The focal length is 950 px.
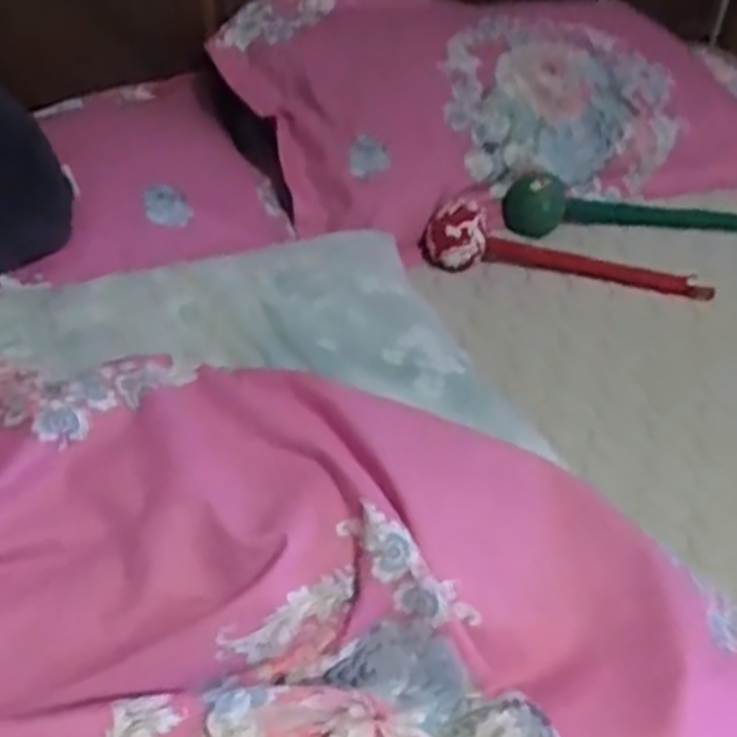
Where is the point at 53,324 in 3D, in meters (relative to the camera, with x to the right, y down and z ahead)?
(-0.288, -0.040, 0.864)

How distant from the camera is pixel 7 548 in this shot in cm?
67.1

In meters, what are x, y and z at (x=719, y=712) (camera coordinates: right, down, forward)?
(0.245, 0.240, 0.659)

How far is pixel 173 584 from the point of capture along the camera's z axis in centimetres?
67.4

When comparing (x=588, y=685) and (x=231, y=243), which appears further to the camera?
(x=231, y=243)

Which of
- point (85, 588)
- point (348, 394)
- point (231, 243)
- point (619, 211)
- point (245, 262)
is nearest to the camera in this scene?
point (85, 588)

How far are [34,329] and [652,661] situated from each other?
59.3cm

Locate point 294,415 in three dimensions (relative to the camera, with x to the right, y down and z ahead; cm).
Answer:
(-5.6, 3.5, 72.0)

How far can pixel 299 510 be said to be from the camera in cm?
69.3

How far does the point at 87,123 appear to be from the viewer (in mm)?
1191

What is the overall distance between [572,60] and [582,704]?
0.823m

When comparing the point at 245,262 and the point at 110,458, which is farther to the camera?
the point at 245,262

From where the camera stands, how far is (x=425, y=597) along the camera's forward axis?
2.268ft

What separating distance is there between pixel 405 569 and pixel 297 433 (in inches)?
5.11

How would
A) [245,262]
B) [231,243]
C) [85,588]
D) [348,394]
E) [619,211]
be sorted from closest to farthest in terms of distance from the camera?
[85,588] < [348,394] < [245,262] < [231,243] < [619,211]

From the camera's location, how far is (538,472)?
30.68 inches

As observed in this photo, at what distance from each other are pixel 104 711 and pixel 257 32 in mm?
863

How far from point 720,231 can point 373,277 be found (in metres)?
0.499

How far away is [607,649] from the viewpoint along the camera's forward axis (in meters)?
0.696

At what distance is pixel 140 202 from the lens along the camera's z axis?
3.511ft

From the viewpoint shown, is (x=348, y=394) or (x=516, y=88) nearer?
(x=348, y=394)

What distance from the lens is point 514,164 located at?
46.57 inches

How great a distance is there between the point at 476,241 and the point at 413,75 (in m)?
0.241
